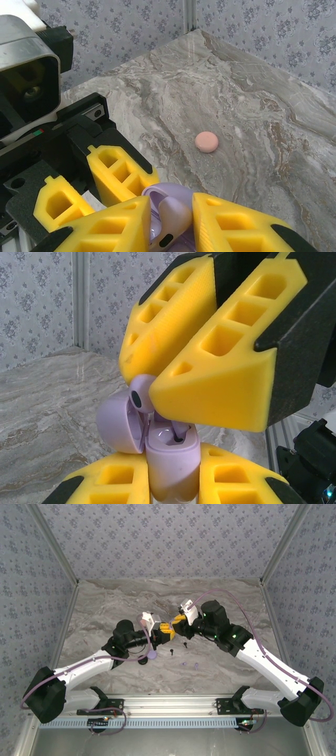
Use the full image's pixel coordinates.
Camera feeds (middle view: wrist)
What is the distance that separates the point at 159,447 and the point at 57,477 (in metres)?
0.349

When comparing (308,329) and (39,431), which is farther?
(39,431)

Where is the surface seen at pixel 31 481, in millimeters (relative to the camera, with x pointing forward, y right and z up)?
(322, -219, -162)

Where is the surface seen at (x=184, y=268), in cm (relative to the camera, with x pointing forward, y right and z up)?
(9.4, 0.7, 5.1)

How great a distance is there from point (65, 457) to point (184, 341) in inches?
14.74

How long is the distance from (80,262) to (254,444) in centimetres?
77.3

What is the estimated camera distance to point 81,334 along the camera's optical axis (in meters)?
0.806

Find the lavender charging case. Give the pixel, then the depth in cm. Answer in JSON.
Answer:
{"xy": [173, 462], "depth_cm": 6.9}

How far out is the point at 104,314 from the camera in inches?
29.94

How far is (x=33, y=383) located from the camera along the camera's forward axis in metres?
0.532

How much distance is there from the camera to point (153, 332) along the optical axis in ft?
0.267

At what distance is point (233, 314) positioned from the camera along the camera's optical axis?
0.068 m

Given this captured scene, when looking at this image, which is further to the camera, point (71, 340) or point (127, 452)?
point (71, 340)

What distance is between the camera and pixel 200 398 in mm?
64

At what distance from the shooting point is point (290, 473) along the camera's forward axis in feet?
1.329

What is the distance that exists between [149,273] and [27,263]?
0.336 m

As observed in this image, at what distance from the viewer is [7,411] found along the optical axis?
17.06 inches

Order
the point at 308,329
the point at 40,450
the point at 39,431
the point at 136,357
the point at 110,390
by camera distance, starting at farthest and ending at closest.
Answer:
the point at 110,390 → the point at 39,431 → the point at 40,450 → the point at 136,357 → the point at 308,329
